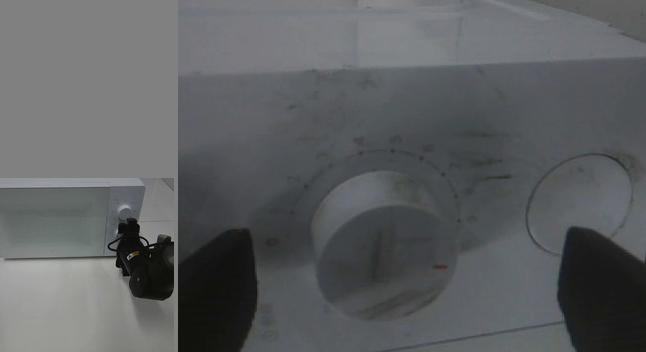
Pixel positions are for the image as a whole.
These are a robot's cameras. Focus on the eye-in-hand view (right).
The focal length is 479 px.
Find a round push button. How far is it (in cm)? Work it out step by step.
Pixel: (579, 201)
Endpoints: (526, 220), (632, 182)
Apparent size = √((632 − 526)² + (220 − 182)²) = 113 px
Physical size ≈ 3.5 cm
Distance from the camera = focal length × physical size / apparent size = 479 × 3.5 / 113 = 14.8 cm
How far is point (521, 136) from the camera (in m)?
0.134
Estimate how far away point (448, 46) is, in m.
0.142
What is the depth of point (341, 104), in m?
0.120
